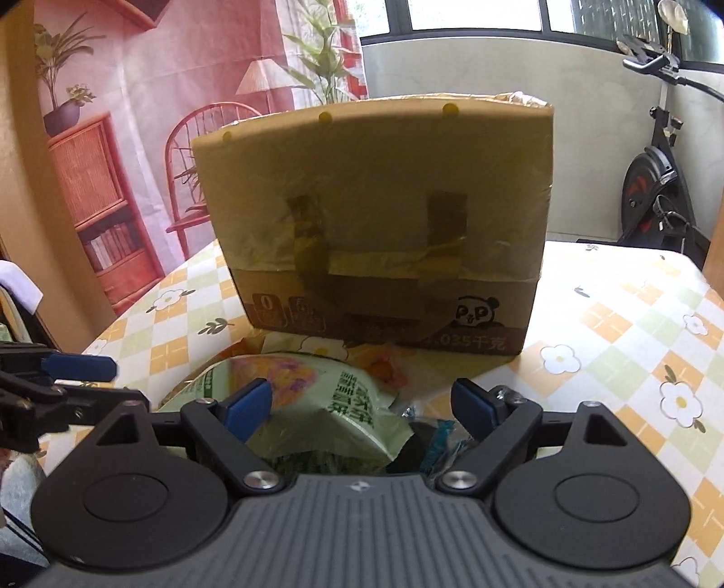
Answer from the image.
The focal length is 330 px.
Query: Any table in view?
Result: Yes
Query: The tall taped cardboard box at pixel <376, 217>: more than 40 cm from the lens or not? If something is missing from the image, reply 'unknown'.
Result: No
